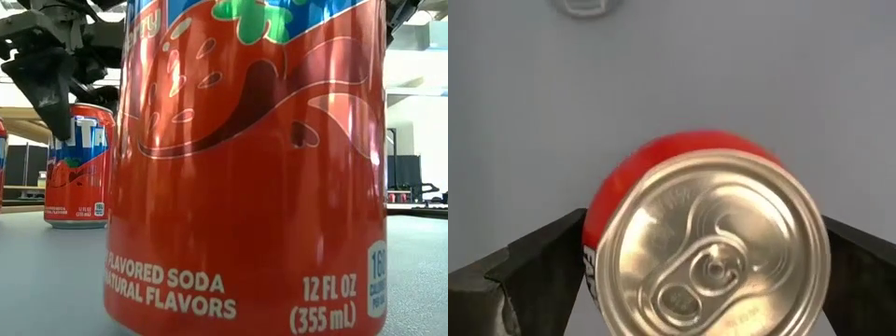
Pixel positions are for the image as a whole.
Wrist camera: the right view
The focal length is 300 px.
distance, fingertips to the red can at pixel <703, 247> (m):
0.03
